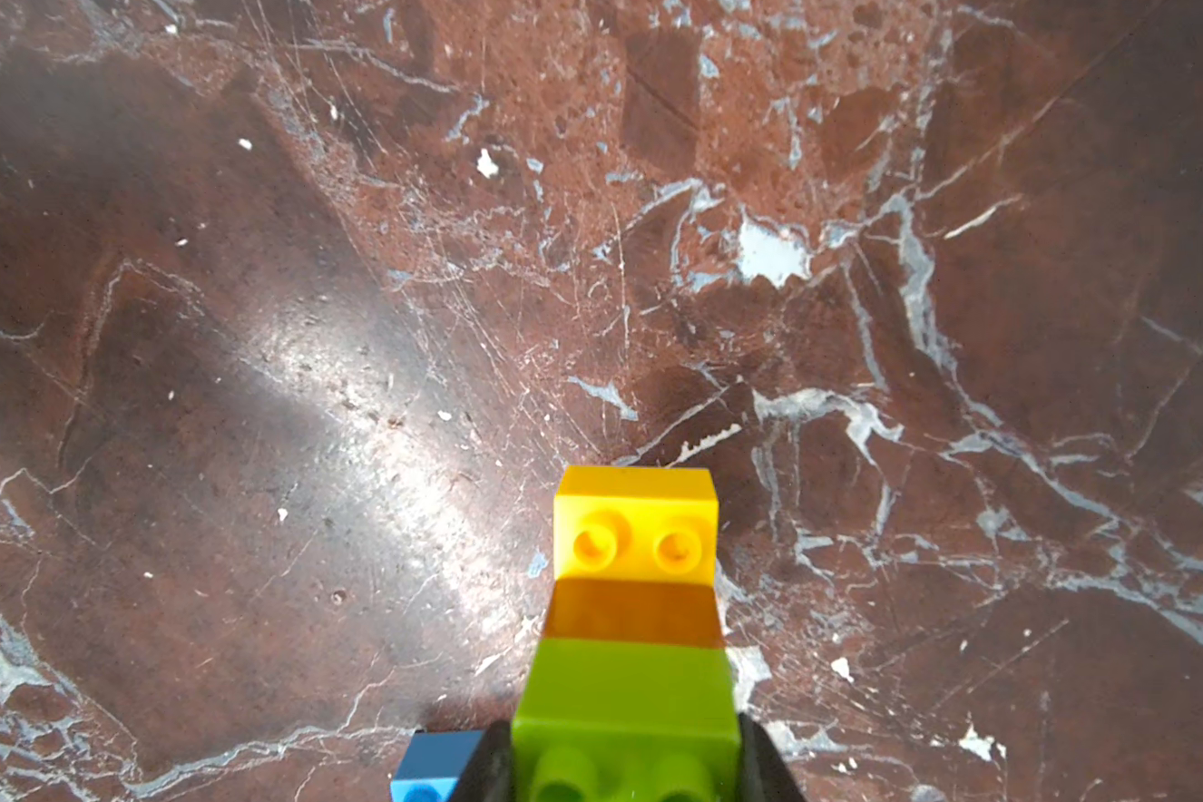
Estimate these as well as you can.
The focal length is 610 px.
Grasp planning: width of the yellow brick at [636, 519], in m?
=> 0.021m.
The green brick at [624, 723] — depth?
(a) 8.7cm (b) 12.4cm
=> a
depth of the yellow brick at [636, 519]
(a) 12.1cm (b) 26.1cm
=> a
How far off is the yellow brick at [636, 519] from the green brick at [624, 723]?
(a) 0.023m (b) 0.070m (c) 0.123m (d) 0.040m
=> d
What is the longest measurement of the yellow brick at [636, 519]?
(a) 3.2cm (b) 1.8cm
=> a
